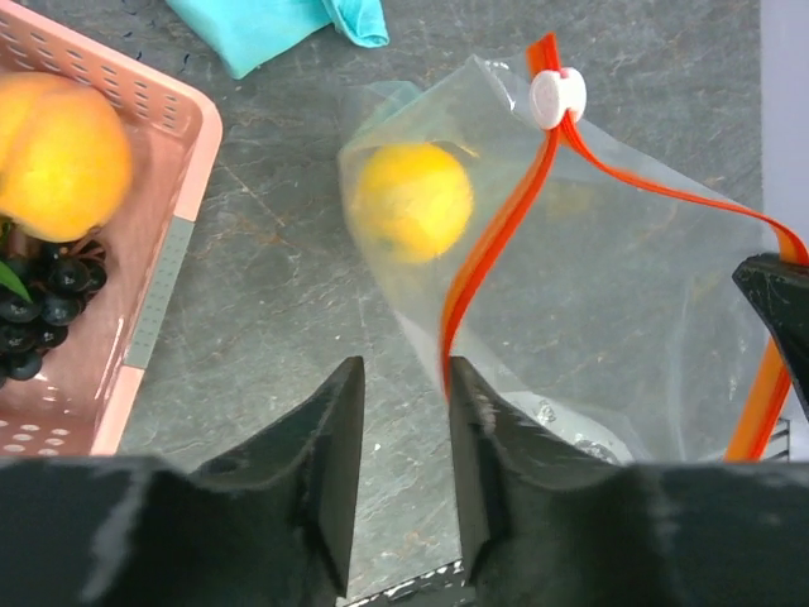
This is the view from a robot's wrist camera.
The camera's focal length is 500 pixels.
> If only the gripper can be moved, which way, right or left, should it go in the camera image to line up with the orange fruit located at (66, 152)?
Left.
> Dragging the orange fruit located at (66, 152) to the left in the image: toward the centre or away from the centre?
Away from the centre.
